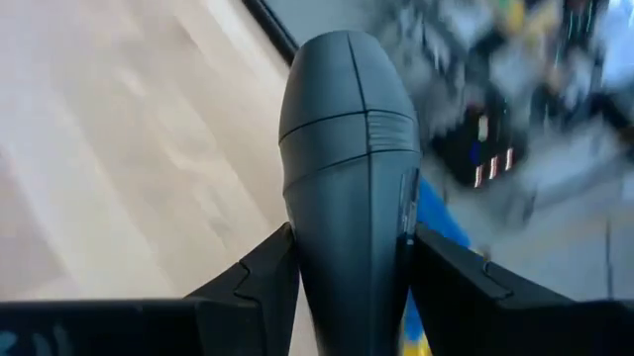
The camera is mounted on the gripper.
viewer distance to point column 549, row 30: 2.17 m
the grey bottle at column 347, row 158 z distance from camera: 0.08 m
point column 549, row 30 ↔ point column 205, row 128 distance: 2.69 m
distance between the grey bottle at column 347, row 158 and point column 138, row 29: 0.34 m
point column 205, row 128 z distance from camera: 0.30 m
